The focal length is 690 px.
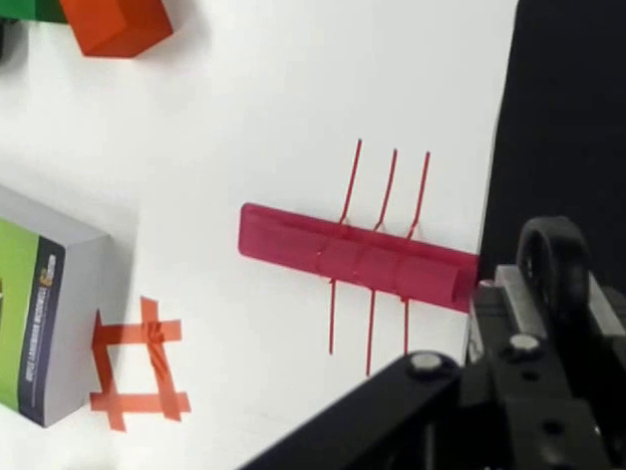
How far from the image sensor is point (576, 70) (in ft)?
1.355

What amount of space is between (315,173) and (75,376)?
0.999ft

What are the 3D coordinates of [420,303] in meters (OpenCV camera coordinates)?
(0.080, 0.050, 0.497)

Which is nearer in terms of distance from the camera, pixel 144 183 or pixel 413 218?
pixel 413 218

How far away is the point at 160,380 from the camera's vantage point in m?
0.628

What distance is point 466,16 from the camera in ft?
1.447

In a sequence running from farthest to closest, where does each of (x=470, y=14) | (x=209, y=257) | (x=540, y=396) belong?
(x=209, y=257) → (x=470, y=14) → (x=540, y=396)

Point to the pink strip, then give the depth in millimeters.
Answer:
(350, 254), 489 millimeters

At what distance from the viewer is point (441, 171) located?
0.470 m

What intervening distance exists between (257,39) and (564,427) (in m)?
0.465

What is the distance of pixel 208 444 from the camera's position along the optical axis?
0.617 metres

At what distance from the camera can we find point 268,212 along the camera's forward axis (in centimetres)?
53.7

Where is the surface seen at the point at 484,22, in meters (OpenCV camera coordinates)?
(0.112, -0.139, 0.437)

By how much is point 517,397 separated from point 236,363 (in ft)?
1.630

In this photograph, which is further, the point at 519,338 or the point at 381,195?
the point at 381,195

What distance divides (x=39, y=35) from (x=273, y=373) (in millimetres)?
345

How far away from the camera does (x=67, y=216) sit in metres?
0.637

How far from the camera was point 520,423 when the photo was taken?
0.310 ft

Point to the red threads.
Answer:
(387, 189)
